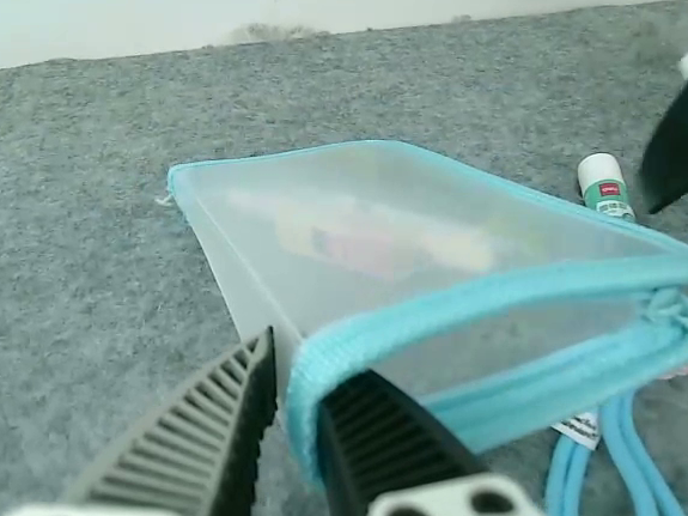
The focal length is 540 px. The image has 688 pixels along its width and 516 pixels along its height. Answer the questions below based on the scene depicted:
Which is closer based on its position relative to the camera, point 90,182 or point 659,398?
point 659,398

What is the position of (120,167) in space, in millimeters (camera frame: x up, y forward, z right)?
(55, 326, -136)

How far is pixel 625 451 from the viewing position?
19.7 centimetres

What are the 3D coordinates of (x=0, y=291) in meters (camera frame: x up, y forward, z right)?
(-0.016, 0.257, -0.165)

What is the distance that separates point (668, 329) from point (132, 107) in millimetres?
345

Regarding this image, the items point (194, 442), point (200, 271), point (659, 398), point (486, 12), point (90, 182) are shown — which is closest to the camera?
point (194, 442)

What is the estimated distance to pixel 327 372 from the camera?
0.109m

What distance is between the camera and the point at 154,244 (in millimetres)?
282

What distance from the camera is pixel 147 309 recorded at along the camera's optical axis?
0.252 meters

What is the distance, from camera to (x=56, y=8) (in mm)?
390

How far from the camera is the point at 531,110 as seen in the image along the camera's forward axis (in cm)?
36.9

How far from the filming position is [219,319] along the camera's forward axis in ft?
0.817

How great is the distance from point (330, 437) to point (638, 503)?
0.143 m

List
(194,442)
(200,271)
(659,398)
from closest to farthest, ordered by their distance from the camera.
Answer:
(194,442), (659,398), (200,271)

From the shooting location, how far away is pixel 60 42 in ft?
1.328

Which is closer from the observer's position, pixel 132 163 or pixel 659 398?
pixel 659 398

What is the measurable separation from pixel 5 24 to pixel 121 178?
182 mm

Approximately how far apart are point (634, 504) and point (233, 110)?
1.033ft

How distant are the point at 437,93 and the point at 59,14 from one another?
282 millimetres

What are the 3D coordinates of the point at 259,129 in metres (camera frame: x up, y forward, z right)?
(0.085, 0.357, -0.056)

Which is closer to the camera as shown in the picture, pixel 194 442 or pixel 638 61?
pixel 194 442

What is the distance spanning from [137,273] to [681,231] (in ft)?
0.887

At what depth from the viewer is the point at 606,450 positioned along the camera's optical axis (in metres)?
0.202
